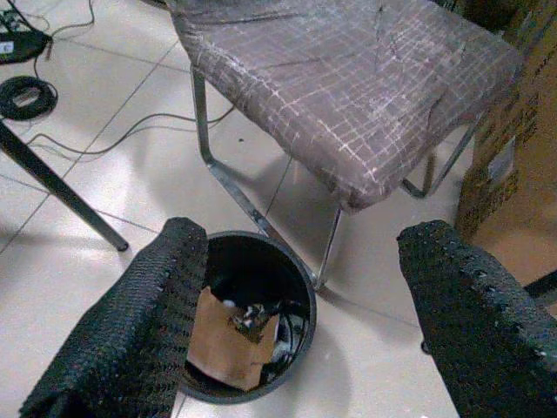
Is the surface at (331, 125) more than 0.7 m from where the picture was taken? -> No
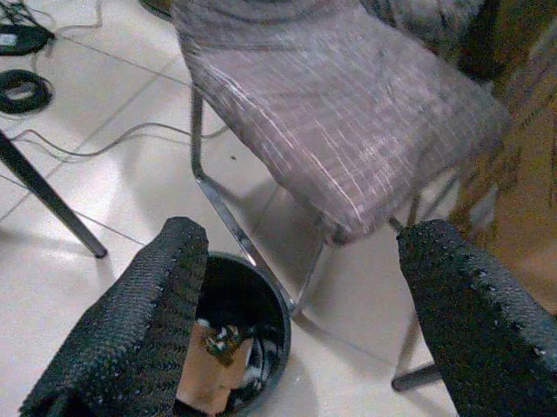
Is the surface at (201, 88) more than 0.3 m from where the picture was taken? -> Yes
